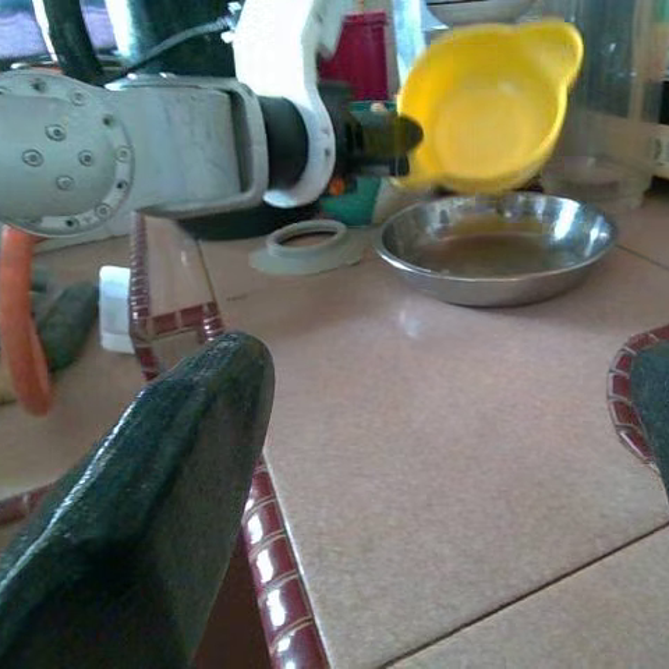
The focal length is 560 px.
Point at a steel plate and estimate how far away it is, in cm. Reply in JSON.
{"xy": [501, 251], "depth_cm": 41.1}
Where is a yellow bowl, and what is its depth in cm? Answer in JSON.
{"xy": [488, 106], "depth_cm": 40.7}
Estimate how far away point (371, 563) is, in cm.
20.4
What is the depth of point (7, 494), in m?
0.401
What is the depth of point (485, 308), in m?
0.348
